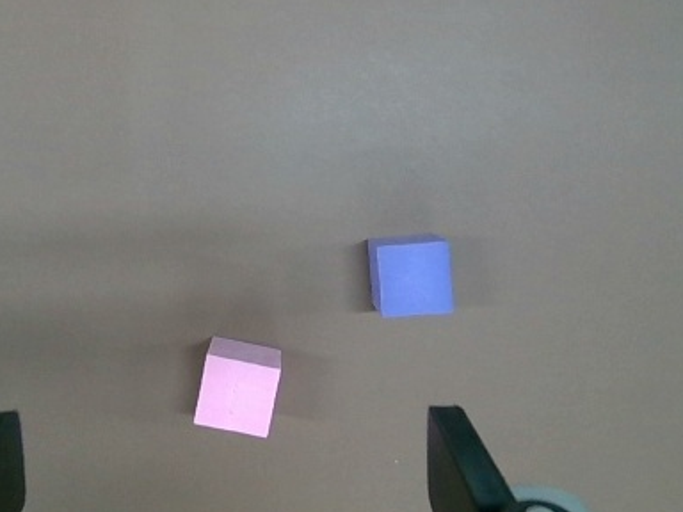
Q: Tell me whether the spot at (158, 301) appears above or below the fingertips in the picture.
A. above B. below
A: A
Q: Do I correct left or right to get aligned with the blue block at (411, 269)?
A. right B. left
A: A
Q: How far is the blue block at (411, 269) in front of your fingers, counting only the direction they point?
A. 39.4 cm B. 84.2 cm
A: A
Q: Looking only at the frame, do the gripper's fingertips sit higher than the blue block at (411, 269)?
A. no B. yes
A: A
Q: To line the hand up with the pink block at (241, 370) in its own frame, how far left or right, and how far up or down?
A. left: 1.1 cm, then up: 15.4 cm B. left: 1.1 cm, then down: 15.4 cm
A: B
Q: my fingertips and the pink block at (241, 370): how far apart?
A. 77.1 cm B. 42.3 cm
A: B
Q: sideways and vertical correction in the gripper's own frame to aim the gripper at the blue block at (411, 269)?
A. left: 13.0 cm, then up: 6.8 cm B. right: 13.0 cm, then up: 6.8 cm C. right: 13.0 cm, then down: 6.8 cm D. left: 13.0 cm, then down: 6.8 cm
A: C
